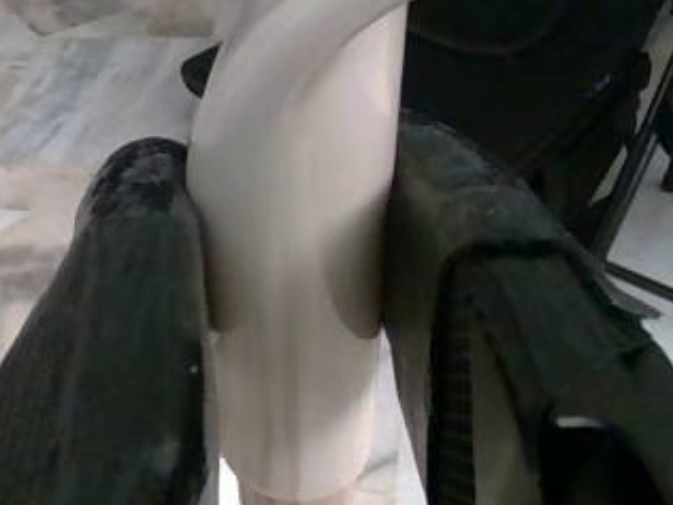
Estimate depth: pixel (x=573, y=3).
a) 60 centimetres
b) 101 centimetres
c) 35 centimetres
b

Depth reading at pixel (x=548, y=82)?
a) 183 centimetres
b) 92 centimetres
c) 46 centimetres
b

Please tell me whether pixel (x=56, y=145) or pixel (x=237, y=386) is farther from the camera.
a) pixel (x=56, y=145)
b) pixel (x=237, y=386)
a

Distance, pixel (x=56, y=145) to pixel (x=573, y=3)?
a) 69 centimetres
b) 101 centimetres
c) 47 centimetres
a

